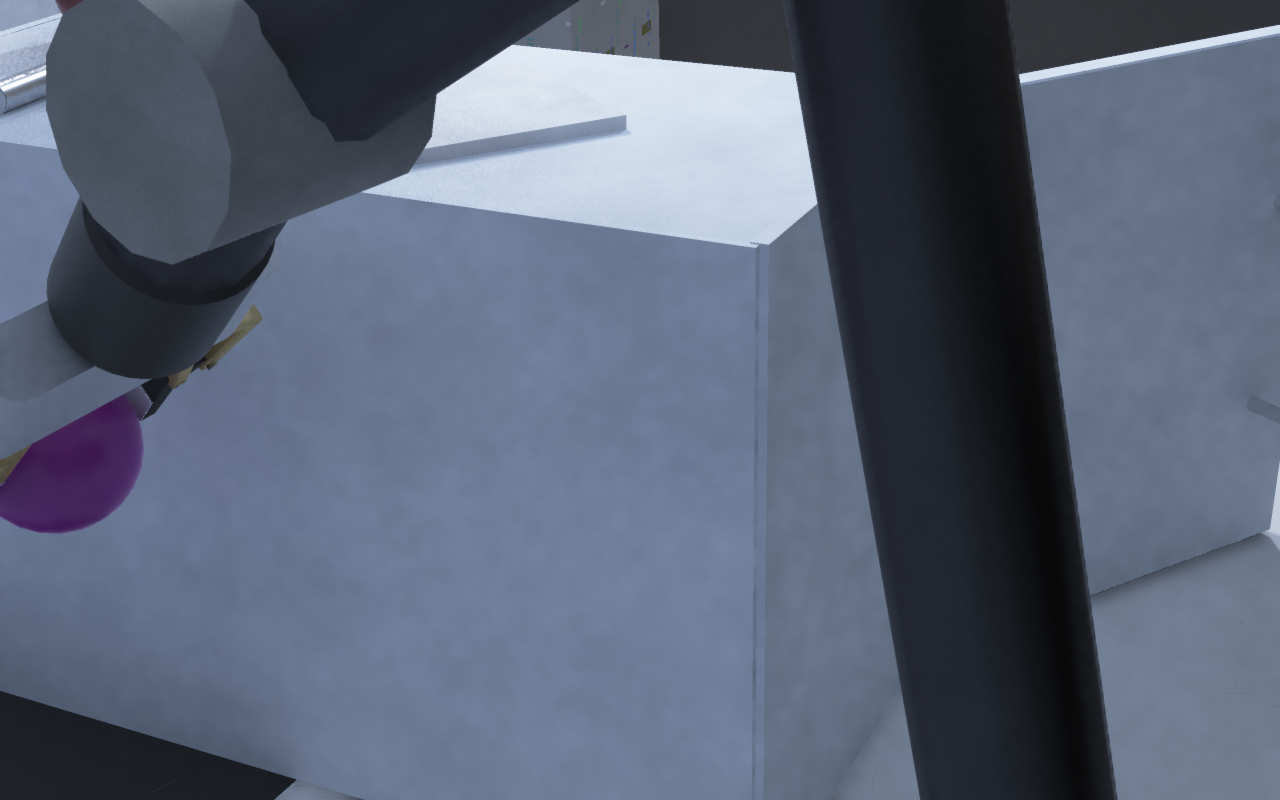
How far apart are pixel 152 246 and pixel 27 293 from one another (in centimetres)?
37.0

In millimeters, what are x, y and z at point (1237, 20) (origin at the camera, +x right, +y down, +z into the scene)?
(460, -292, 1401)

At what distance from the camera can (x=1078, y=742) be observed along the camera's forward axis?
0.463 m

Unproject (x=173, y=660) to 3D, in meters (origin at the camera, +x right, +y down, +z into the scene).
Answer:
(-0.218, 0.122, 0.850)

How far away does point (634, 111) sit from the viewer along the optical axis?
0.790 meters

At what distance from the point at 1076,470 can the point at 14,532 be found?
526 millimetres

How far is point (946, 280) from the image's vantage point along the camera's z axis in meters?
0.423

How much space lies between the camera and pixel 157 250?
45.6 cm

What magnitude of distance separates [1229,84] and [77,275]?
586 mm

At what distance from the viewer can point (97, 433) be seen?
69.1 centimetres

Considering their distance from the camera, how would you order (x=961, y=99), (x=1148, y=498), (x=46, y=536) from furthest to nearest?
(x=1148, y=498), (x=46, y=536), (x=961, y=99)

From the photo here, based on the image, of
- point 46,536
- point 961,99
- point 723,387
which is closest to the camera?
point 961,99

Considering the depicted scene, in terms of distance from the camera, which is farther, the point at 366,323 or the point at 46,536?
the point at 46,536

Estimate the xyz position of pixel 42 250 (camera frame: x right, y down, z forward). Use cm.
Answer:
(-25.7, -6.4, 78.2)

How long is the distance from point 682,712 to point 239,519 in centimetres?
21.6

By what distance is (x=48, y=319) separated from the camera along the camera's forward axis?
1.874 feet

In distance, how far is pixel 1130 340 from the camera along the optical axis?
91.8cm

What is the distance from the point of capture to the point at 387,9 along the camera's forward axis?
1.406 feet

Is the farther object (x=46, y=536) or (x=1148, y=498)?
(x=1148, y=498)

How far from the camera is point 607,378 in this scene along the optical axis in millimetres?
680

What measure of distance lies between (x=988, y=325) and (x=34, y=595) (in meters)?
0.594

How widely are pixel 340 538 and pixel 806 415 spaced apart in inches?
8.30
